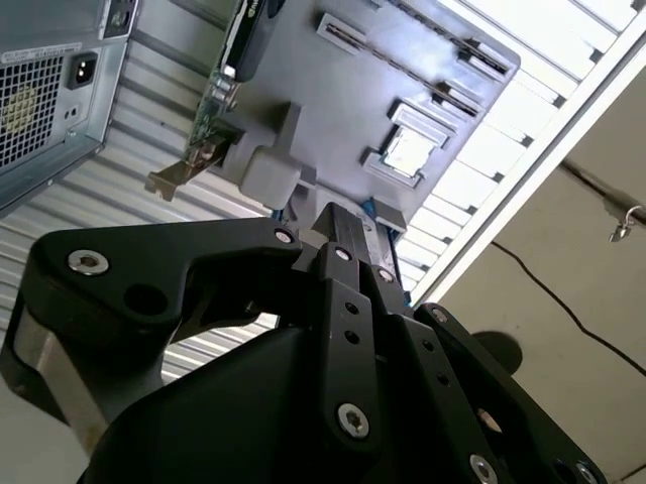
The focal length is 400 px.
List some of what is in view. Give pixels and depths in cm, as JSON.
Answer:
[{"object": "fixture", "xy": [333, 112], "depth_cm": 33.5}, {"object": "ram", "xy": [399, 69], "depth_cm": 31.0}]

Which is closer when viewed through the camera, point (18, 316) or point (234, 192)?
point (18, 316)

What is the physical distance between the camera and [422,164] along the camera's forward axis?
35.0 centimetres

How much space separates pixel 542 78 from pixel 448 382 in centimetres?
33.4

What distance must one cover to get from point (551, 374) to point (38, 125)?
1991mm

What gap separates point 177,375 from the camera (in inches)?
20.59

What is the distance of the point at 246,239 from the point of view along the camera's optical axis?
10.3 cm

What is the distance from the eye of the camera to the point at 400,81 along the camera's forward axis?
0.322 m

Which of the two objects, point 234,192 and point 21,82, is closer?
point 21,82

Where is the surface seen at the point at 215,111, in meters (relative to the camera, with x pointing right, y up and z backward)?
(-0.073, 0.090, -0.274)

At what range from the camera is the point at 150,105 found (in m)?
0.339

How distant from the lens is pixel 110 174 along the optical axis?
1.224 feet

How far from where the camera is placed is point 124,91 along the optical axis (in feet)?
1.093

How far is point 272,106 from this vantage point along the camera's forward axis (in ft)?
1.090

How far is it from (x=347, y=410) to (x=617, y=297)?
182.5 centimetres

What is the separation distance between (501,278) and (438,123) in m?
1.255

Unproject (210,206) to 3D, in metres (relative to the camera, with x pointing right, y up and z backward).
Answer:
(-0.109, 0.034, -0.392)

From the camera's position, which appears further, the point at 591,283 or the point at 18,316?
the point at 591,283
